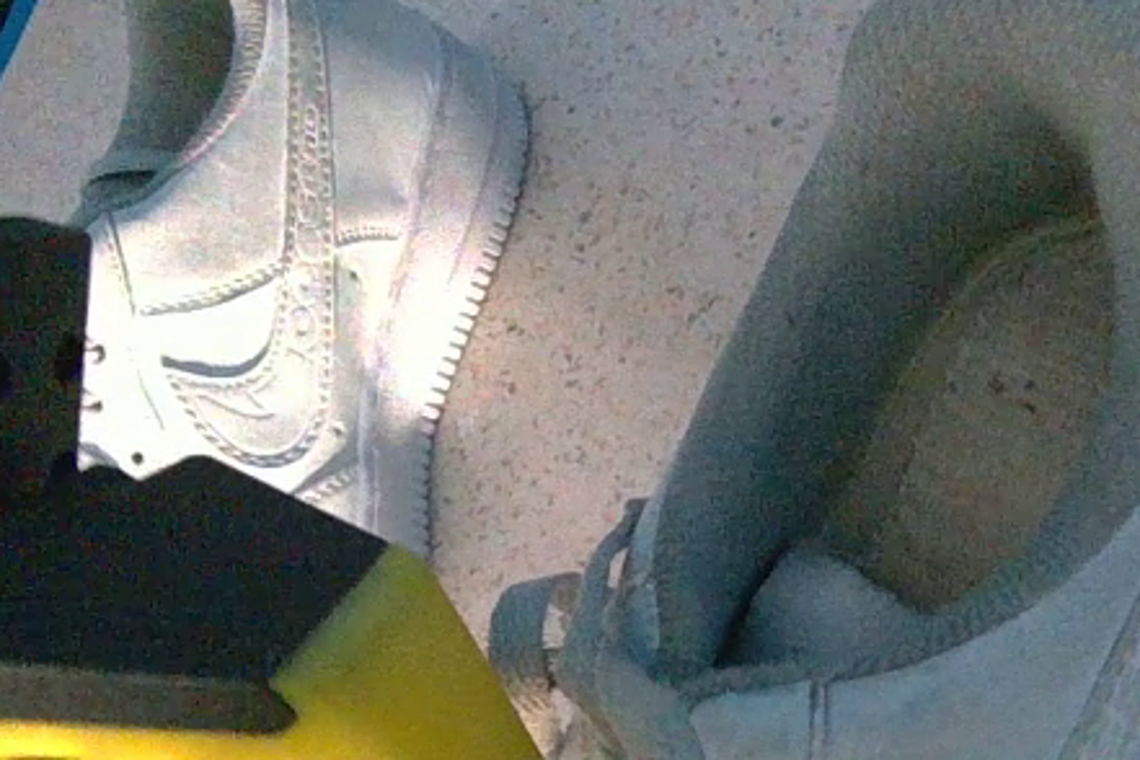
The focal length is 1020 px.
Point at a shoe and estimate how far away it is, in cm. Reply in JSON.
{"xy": [298, 202], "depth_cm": 25.1}
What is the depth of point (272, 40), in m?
0.242
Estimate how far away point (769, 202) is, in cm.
26.3
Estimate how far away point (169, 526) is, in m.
0.111
